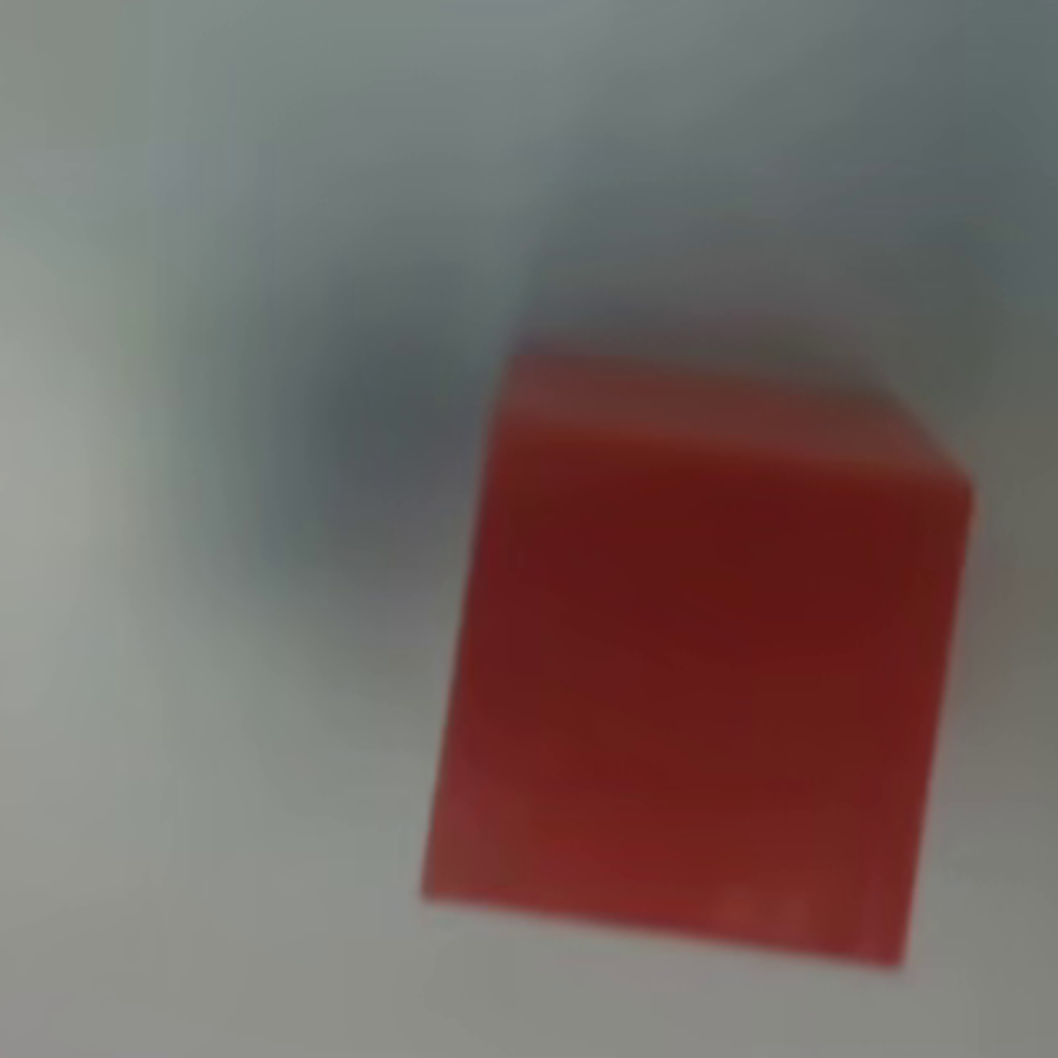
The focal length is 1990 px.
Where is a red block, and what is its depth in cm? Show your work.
Position in the image: (714, 592)
Edges: (465, 620), (941, 692)
Size in the image = √((941 - 465)² + (692 - 620)²) = 481 px
Actual size ≈ 3.8 cm
Distance = focal length · actual size / size in the image = 1990 · 3.8 / 481 = 15.7 cm
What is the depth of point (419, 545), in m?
0.20
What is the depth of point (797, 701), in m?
0.16
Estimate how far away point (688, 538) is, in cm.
15.7
